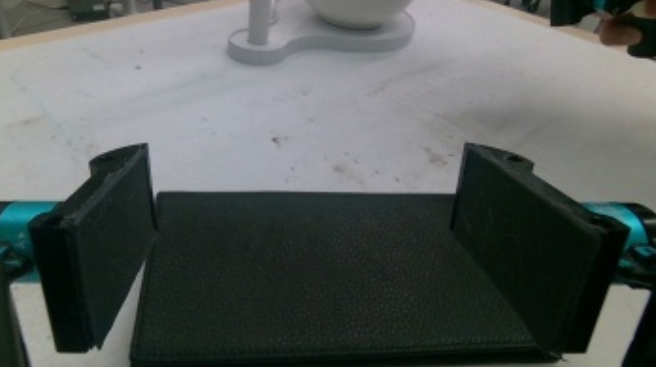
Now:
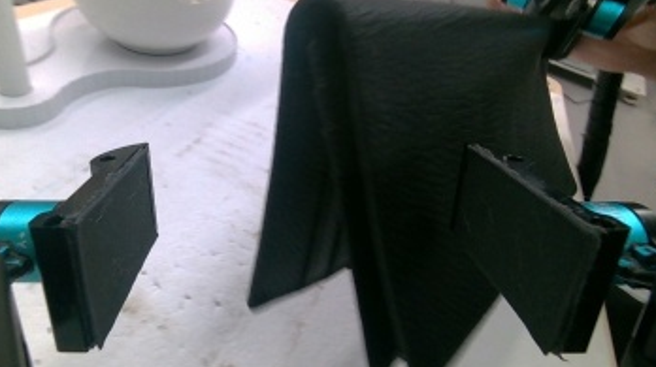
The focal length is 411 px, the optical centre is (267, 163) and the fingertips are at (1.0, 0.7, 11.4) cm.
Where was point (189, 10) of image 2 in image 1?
out of view
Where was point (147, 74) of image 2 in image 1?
[345, 41]
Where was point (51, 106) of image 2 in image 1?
[280, 53]
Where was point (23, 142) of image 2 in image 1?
[263, 73]
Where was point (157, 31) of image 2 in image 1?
[358, 8]
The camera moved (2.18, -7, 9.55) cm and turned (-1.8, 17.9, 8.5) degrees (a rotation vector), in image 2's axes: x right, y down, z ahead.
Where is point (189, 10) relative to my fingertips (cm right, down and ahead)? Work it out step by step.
Match in image 1: out of view, so can't triangulate
Depth ≈ 30.8 cm
Right of the camera = (x − centre x) × depth ÷ focal length = (189 − 267) × 30.8 ÷ 411 = -5.8 cm
Down from the camera = (y − centre y) × depth ÷ focal length = (10 − 163) × 30.8 ÷ 411 = -11.5 cm
Offset = (right, down, depth) − fingertips = (-5.8, -11.5, 30.8) − (1.0, 0.7, 11.4) = (-6.8, -12.2, 19.4) cm
Between the fingers? no
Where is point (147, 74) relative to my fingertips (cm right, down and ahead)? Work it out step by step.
Match in image 1: (345, 41)
Lens distortion: small
Without the rotation = (345, 41) rotated by (1.8, -17.9, -8.5) degrees = (196, 26)
Parallax in x = 196 − 147 = 49 px
Pixels from centre = 196 − 267 = -71 px
Depth = (focal length × move right − pixels from centre × move ahead) ÷ parallax = (411 × 2.18 − (-71) × 9.55) ÷ 49 = (895.98 − (-678.05)) ÷ 49 = 1574.03 ÷ 49 = 32.1 cm
Right of the camera = (x − centre x) × depth ÷ focal length = (147 − 267) × 32.1 ÷ 411 = -9.4 cm
Down from the camera = (y − centre y) × depth ÷ focal length = (74 − 163) × 32.1 ÷ 411 = -7.0 cm
Offset = (right, down, depth) − fingertips = (-9.4, -7.0, 32.1) − (1.0, 0.7, 11.4) = (-10.4, -7.7, 20.7) cm
Between the fingers? no
